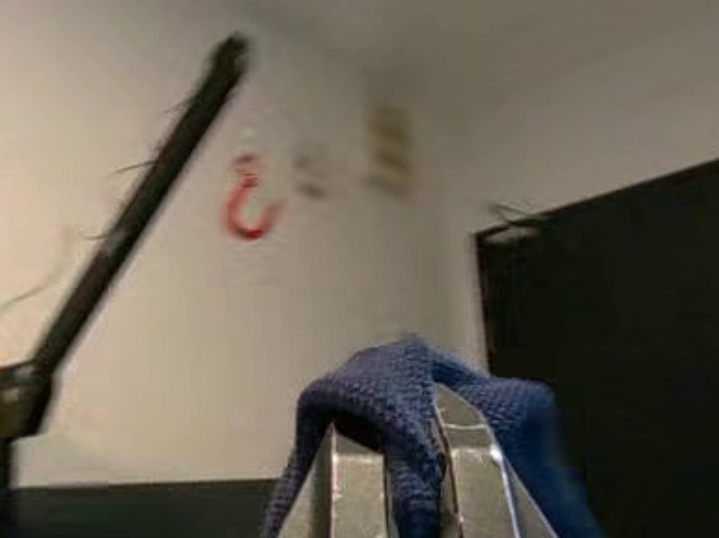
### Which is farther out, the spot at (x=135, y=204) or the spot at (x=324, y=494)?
The spot at (x=135, y=204)

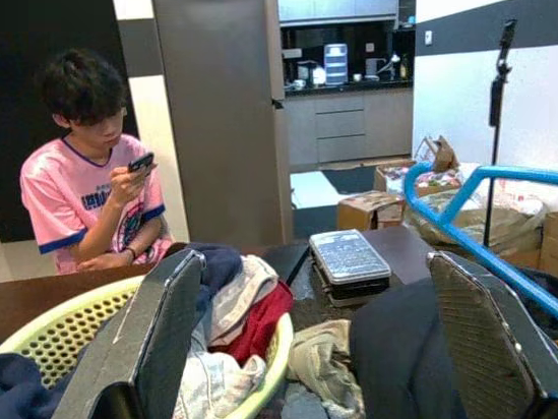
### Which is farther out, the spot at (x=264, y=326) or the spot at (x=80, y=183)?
The spot at (x=80, y=183)

